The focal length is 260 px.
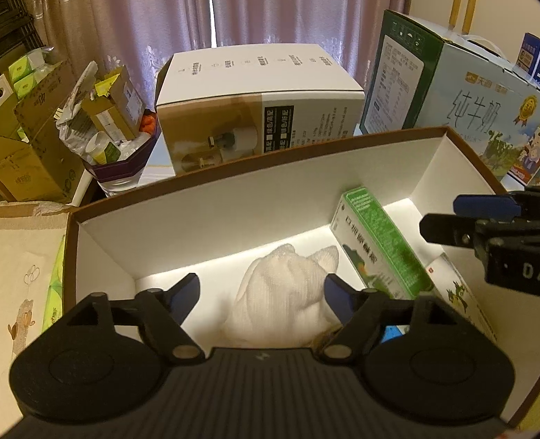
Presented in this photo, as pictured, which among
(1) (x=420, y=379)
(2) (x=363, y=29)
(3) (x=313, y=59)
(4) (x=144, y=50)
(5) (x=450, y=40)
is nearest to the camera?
(1) (x=420, y=379)

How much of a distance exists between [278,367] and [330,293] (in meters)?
0.08

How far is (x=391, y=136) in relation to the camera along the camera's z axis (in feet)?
0.63

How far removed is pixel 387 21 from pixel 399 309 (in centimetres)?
31.7

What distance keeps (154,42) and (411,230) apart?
1273 mm

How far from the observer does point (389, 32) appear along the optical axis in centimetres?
22.4

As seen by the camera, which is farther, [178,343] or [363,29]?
[363,29]

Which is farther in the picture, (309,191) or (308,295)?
(309,191)

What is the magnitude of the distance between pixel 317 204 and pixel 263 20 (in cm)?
105.8

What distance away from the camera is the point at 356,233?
22.1 cm

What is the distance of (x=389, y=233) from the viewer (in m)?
0.20

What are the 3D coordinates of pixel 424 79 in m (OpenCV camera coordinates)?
(0.153, -0.137, 0.193)

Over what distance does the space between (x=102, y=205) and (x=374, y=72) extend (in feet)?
1.13

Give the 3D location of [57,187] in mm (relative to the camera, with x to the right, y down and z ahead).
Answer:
(-688, -100, 624)

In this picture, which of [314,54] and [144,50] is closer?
[314,54]

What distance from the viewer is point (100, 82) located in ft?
1.93

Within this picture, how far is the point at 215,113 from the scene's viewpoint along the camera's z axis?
19.3 centimetres

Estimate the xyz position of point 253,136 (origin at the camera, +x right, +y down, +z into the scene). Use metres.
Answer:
(-0.014, -0.073, 0.221)

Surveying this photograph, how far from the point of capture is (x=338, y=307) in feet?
0.40

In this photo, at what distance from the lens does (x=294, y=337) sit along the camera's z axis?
18.5 cm

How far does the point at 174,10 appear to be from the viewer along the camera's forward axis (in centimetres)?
80.0

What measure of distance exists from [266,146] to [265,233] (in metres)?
0.08

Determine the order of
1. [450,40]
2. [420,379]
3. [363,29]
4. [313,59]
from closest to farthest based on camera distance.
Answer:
[420,379] < [450,40] < [313,59] < [363,29]
